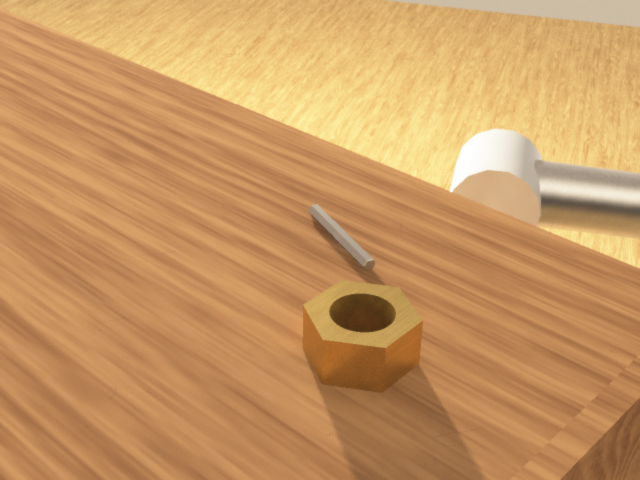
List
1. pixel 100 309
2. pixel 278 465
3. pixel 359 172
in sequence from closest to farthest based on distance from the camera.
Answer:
pixel 278 465
pixel 100 309
pixel 359 172

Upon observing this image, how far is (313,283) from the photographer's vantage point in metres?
0.328

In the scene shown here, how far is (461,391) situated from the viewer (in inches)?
11.00

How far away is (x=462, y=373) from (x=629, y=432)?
5.3 centimetres

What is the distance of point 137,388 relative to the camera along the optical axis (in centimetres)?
27.8

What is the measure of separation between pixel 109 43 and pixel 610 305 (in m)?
4.262

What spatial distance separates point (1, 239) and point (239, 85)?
363.5 centimetres

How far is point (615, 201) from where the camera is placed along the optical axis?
2.610 feet

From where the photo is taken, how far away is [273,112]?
3684 mm

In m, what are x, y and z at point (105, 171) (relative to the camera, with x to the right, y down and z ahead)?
(-0.092, -0.029, 0.398)

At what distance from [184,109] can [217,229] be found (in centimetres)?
11.8

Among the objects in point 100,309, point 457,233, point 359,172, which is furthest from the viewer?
point 359,172

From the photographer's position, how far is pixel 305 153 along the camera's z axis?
417mm

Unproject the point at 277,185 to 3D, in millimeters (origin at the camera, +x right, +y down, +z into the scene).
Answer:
(-18, -23, 390)

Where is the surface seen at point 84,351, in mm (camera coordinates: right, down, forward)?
(-74, 35, 293)

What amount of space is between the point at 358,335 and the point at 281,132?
18.2 cm

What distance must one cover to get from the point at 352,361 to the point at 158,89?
25.1cm

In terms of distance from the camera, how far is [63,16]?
4663 millimetres

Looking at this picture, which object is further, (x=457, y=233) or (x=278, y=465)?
(x=457, y=233)

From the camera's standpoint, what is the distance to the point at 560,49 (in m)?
4.370

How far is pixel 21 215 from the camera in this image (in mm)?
365

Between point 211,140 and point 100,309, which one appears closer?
point 100,309

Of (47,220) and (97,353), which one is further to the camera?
(47,220)
